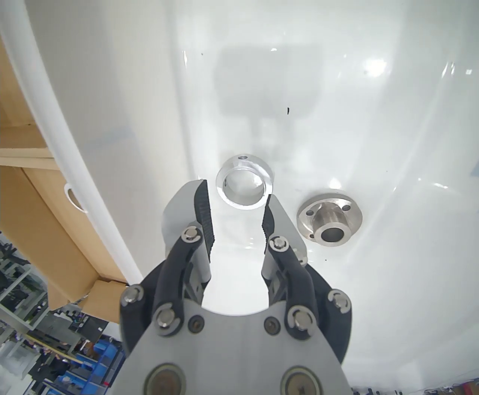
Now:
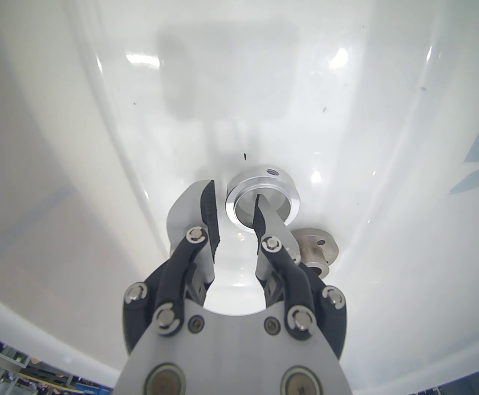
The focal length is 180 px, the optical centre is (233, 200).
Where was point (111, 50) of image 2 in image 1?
[190, 6]
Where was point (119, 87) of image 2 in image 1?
[190, 38]
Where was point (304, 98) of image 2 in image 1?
[347, 59]
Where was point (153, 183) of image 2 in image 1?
[200, 132]
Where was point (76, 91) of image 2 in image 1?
[153, 40]
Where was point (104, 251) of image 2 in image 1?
[145, 194]
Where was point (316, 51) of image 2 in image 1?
[361, 20]
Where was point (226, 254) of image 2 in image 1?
[252, 214]
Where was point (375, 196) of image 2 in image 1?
[403, 166]
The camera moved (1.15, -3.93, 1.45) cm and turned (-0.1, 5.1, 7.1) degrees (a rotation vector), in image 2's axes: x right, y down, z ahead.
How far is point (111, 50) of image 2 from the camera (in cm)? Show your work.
Match in image 1: (190, 6)
Lens distortion: too large to triangulate
Estimated depth ≈ 8.3 cm
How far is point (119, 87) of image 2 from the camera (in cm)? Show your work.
Match in image 1: (190, 38)
Lens distortion: too large to triangulate
Estimated depth ≈ 9.3 cm
